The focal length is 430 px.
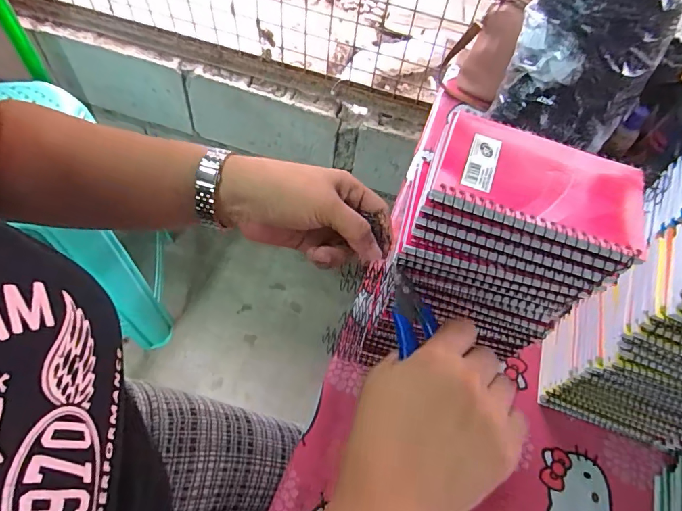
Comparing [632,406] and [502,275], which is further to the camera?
[632,406]

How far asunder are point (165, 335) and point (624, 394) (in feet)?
3.565

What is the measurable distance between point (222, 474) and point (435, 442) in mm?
328

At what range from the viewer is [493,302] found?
0.332 metres

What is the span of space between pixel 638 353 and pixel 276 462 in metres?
0.390

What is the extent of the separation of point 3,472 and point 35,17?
1.269 m

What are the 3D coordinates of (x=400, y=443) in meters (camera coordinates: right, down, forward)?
(0.031, 0.099, 0.226)

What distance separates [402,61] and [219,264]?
148.3cm

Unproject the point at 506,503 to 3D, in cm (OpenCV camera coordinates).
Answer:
(16.7, 25.2, 43.4)

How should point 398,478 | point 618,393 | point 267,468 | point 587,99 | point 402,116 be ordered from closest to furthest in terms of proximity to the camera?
point 398,478
point 618,393
point 267,468
point 587,99
point 402,116

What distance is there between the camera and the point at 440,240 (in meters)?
0.294

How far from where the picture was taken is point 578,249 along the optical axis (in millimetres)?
262

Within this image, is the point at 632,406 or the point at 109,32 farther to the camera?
the point at 109,32

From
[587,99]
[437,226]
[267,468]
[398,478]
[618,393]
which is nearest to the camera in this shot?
[398,478]

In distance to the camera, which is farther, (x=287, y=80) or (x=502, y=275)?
(x=287, y=80)

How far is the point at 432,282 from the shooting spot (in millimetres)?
334

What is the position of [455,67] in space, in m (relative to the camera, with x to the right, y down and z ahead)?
(0.213, -0.351, 0.802)

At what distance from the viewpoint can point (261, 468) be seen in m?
0.488

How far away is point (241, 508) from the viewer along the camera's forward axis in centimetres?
46.6

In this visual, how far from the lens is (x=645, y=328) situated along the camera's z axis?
0.340m

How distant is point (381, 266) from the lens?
1.112 feet

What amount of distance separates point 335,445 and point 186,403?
18.7 centimetres

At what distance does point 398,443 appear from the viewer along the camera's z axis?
8.91 inches
